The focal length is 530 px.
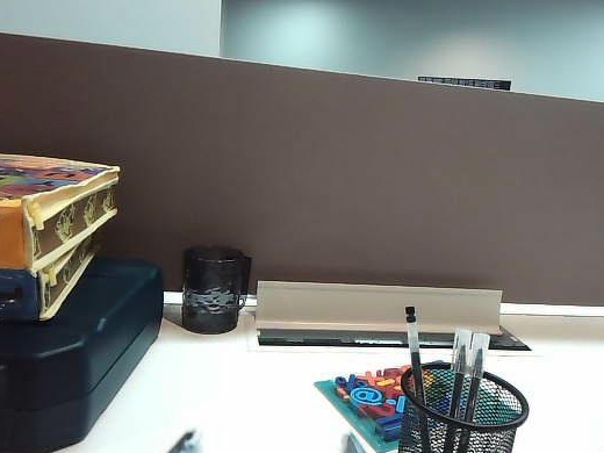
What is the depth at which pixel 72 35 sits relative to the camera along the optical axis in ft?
6.308

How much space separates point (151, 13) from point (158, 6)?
4.6 centimetres

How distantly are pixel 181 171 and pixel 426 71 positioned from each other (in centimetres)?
553.1

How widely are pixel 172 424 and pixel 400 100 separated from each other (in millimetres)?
501

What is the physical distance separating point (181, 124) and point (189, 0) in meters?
1.813

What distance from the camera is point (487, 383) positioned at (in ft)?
1.337

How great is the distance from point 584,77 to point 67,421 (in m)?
5.579

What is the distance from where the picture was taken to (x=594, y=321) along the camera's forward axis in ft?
2.765

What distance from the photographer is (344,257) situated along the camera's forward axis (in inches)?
30.37

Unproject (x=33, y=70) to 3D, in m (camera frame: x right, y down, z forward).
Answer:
(-0.324, -0.188, 0.658)

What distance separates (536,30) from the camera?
17.052 ft

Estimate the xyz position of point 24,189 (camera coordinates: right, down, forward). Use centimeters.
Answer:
(-24.0, -3.1, 47.1)

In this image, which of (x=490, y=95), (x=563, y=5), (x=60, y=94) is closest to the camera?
(x=60, y=94)

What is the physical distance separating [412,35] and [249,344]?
18.935ft

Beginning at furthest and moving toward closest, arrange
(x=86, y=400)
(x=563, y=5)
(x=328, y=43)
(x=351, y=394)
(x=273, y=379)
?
(x=328, y=43) → (x=563, y=5) → (x=273, y=379) → (x=351, y=394) → (x=86, y=400)

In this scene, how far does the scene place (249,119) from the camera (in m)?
0.706

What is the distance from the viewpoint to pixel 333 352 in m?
0.652

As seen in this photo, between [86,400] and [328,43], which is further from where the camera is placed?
[328,43]

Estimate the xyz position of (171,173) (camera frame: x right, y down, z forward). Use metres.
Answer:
(-0.173, -0.070, 0.709)

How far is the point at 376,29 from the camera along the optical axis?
599.7 cm

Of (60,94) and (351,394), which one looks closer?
(351,394)

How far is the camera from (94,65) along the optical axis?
2.185 ft
